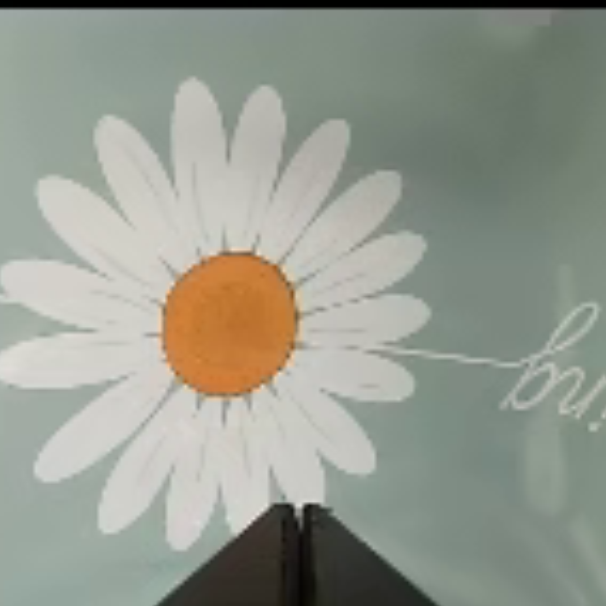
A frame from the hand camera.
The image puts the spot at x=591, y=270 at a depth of 31.3 cm.
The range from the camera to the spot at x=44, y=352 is 24.3 cm.
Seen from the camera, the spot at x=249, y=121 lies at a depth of 25.8 cm.
